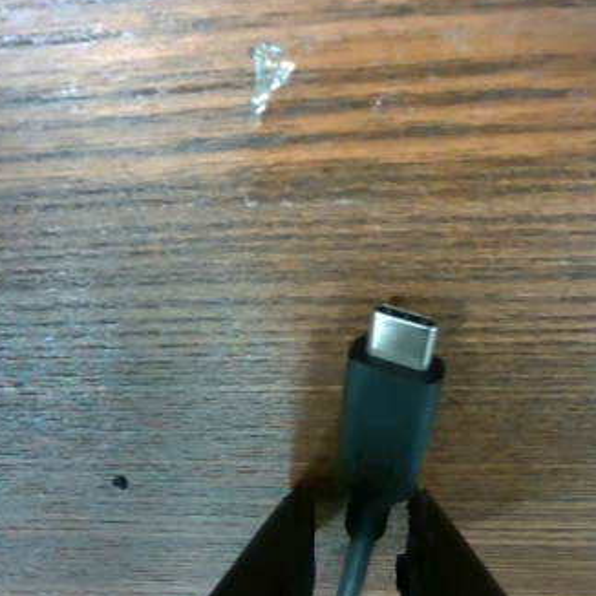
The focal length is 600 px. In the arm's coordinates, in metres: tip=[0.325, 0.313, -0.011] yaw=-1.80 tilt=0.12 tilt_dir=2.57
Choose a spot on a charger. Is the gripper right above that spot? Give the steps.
Charger: pixel (392, 406)
Spot straight below the gripper: (360, 521)
Gap right in the picture: about 0.004 m
Gap up in the picture: about 0.026 m
Picture right, in the arm's axes = (cos(yaw), sin(yaw)) = (cos(-1.80), sin(-1.80)) = (-0.227, -0.974)
Picture up, in the arm's axes = (-sin(yaw), cos(yaw)) = (0.974, -0.227)
Move = gap right * picture right + gap up * picture up = 0.004 * (-0.227, -0.974) + 0.026 * (0.974, -0.227) = (0.024, -0.010) m
Target = tip + move = (0.325, 0.313) + (0.024, -0.010) = (0.349, 0.303) m
Length of the move = sqrt(0.024^2 + (-0.010)^2) = 0.026 m
Lined up (within 0.02 m)? 0.026 >= 0.02, so no
